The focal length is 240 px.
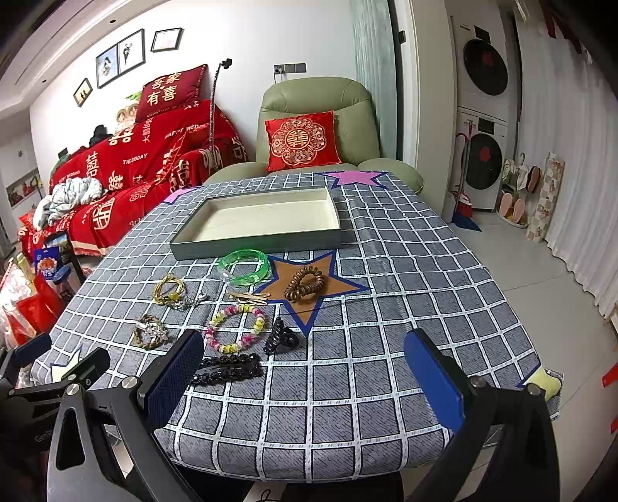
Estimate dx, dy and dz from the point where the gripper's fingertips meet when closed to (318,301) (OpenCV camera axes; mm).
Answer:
(18, 8, 156)

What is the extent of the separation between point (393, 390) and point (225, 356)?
16.7cm

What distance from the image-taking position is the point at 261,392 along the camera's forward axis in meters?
0.19

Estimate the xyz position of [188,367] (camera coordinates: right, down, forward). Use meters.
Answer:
(-0.050, 0.045, 0.088)

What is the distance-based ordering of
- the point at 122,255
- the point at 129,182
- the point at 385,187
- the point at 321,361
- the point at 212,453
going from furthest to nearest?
the point at 129,182 > the point at 385,187 > the point at 122,255 > the point at 321,361 > the point at 212,453

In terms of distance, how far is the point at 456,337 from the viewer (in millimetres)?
218

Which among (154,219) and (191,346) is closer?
(191,346)

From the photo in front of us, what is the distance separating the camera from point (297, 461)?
13.9cm

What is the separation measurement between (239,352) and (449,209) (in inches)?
68.42

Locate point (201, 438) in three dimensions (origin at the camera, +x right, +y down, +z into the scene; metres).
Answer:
(-0.088, 0.152, 0.152)

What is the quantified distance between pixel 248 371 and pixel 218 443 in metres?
0.08

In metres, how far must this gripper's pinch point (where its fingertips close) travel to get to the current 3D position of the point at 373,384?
0.12

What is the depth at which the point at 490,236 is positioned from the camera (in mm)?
1382

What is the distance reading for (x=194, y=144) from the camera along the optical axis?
114.4 centimetres

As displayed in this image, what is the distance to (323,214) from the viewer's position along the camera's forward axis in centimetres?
47.5

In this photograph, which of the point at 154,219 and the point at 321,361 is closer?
the point at 321,361

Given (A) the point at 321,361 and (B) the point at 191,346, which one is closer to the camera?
(B) the point at 191,346

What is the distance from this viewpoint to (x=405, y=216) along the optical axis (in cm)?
45.5

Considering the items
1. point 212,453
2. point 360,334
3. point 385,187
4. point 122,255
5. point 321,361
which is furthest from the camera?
point 385,187

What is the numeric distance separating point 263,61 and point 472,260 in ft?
6.69

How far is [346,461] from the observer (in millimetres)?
136

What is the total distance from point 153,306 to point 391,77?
160.5 centimetres

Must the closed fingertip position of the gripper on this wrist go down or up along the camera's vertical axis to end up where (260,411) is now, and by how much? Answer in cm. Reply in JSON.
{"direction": "down", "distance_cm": 9.5}

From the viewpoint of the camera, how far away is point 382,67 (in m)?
1.01

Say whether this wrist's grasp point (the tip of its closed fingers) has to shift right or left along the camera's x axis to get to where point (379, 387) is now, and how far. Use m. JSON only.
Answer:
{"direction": "right", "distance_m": 0.069}

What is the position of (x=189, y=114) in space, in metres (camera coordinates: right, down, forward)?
(-0.871, -1.148, 1.402)

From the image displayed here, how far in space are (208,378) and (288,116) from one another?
4.923 ft
